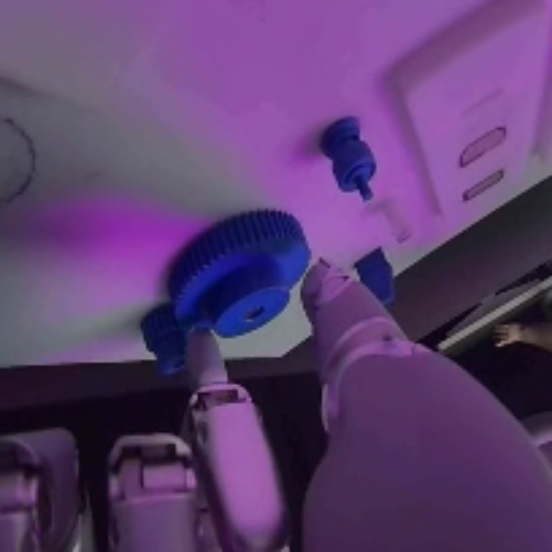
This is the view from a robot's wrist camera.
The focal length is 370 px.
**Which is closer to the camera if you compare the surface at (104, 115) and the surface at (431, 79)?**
the surface at (104, 115)

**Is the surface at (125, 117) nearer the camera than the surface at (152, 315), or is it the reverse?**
the surface at (125, 117)

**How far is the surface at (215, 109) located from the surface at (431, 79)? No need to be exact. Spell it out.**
six centimetres

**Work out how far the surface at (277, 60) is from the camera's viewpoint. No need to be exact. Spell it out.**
nine centimetres

